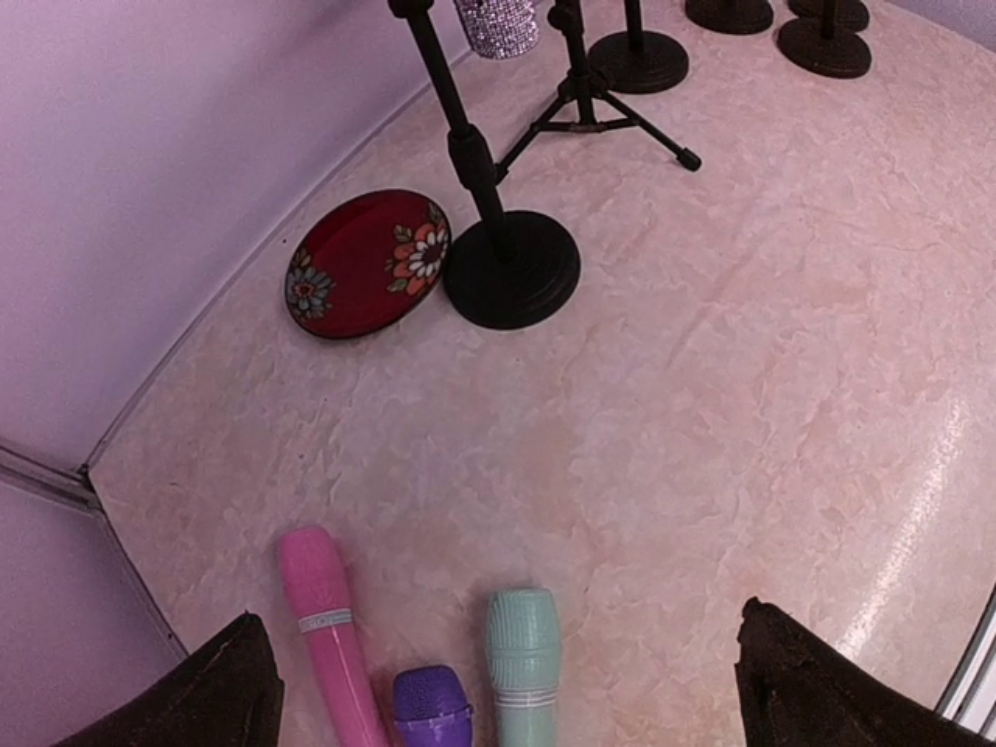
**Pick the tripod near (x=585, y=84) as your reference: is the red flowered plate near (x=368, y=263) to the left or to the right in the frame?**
Left

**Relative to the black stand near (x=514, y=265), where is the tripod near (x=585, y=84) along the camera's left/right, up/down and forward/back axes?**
Right by 2.5 in, up by 6.5 in and forward by 0.1 in

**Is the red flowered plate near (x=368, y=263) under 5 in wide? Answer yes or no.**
No

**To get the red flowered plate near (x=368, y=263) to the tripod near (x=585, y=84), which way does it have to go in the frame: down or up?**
Up

